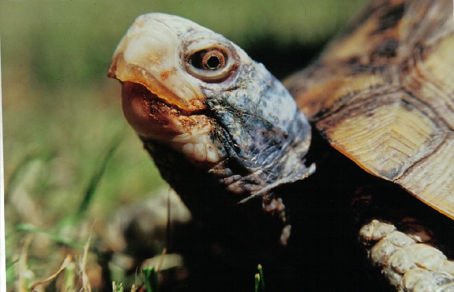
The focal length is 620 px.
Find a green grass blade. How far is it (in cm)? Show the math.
Location: (97, 178)
Edge pixels: (77, 217), (122, 133)
Span in the image = √((122 - 77)² + (217 - 133)²) = 95 px
Physical span ≈ 1.6 cm
Distance from the camera = focal length × physical span / span in the image = 620 × 1.6 / 95 = 10.4 cm
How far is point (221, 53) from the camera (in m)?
0.09
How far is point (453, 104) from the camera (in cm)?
9.0
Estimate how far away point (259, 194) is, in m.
0.09
